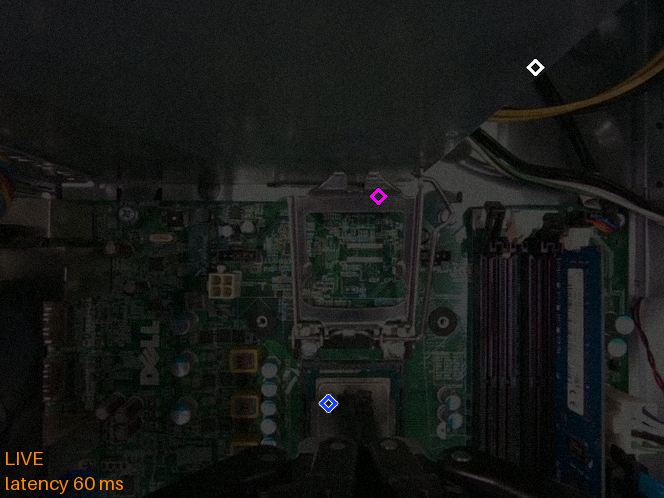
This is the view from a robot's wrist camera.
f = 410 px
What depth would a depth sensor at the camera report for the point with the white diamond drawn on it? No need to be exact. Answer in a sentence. It's roughly 7 cm from the lens.
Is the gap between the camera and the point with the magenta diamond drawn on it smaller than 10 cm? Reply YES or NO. NO
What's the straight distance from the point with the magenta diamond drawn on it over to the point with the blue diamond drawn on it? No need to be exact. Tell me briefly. Best guess: 8 cm.
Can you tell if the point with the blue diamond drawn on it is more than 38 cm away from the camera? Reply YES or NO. NO
